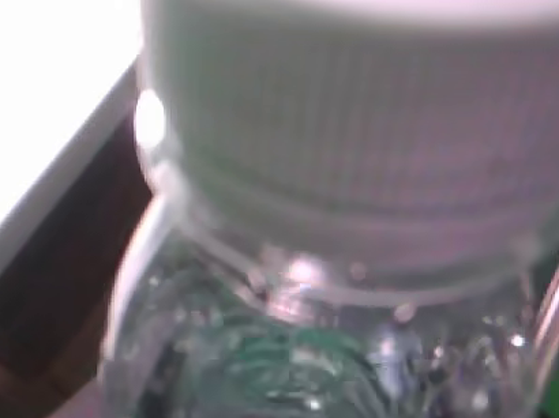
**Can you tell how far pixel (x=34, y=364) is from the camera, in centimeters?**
about 31.5 centimeters

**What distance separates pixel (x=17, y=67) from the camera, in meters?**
about 0.301 meters

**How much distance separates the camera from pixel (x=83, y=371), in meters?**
about 0.321 meters

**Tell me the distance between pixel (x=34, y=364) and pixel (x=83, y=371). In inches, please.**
about 0.9 inches

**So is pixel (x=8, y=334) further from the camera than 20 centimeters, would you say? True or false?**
true

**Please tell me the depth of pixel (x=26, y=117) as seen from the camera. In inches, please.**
about 11.1 inches

